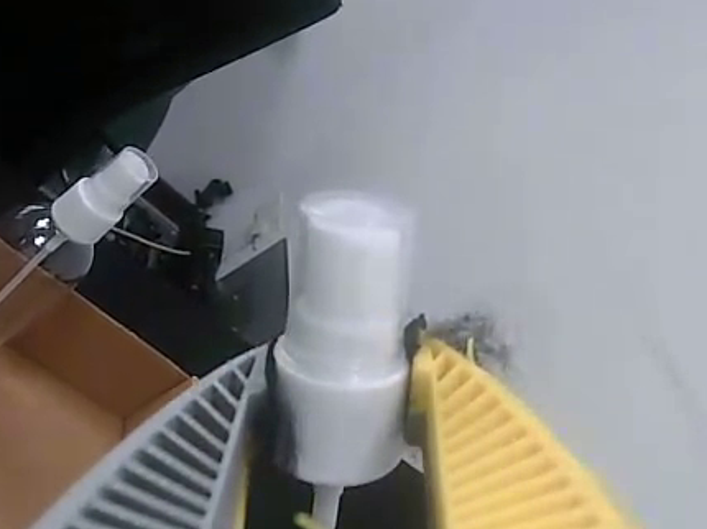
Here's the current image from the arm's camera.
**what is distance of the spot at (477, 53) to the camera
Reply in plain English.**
Its depth is about 1079 mm.

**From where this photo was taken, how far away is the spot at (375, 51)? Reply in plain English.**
Close to 1257 mm.

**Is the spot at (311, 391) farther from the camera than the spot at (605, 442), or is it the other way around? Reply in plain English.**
The spot at (605, 442) is farther.

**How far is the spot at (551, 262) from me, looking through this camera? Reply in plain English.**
The camera is 914 mm from the spot at (551, 262).

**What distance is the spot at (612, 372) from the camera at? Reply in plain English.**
Estimated at 818 mm.

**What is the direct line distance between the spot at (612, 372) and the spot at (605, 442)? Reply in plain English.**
Best guess: 77 mm.

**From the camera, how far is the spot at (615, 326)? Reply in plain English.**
Somewhere near 832 mm.

